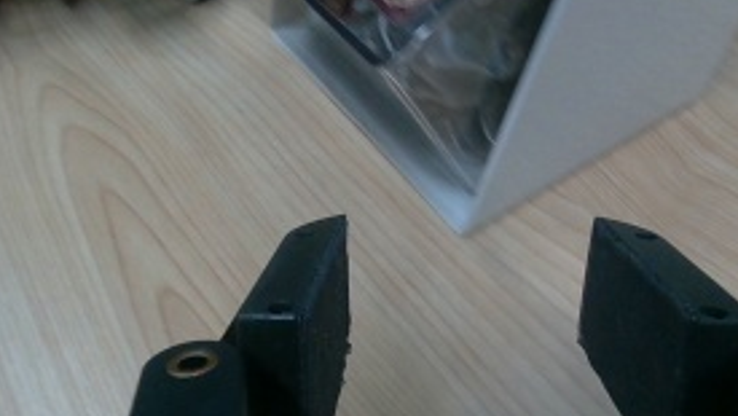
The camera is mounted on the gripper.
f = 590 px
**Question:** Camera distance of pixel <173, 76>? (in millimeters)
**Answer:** Close to 250 millimeters.

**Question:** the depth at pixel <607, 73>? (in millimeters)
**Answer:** I'd estimate 175 millimeters.

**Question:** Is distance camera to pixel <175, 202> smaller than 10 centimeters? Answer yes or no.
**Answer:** No.

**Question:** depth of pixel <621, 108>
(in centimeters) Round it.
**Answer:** Roughly 20 centimeters from the viewpoint.

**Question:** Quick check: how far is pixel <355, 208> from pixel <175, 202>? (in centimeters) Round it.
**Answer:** About 6 centimeters apart.

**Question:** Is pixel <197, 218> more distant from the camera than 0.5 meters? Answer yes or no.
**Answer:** No.

